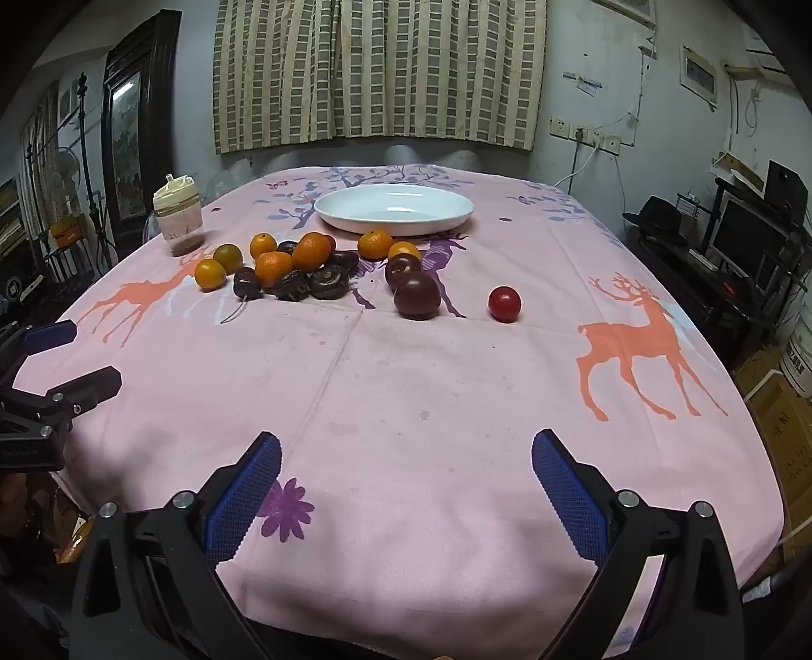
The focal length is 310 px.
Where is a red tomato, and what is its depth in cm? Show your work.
Position in the image: (503, 301)
Edges: (504, 286), (504, 322)
Size in the image = 322 - 286 = 36 px
True size ≈ 3.3 cm
Distance = focal length × true size / size in the image = 310 × 3.3 / 36 = 28.4 cm
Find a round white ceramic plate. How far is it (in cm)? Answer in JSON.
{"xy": [401, 209], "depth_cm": 51.1}
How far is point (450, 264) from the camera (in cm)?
35.6
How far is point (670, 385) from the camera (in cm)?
20.8
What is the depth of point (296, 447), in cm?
16.9
